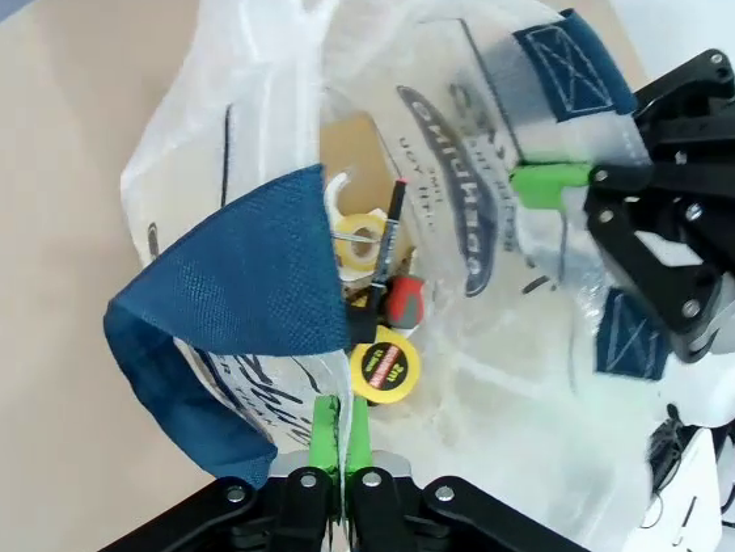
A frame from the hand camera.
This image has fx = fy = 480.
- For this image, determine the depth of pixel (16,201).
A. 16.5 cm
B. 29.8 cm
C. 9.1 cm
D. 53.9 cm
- B
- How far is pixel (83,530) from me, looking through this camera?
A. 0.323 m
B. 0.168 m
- A
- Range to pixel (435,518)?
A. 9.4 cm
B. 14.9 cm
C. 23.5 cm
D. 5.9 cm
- A
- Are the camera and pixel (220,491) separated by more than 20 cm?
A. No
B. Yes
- A
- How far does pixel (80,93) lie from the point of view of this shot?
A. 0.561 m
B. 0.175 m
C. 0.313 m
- C
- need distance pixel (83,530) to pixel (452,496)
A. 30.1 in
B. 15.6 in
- B
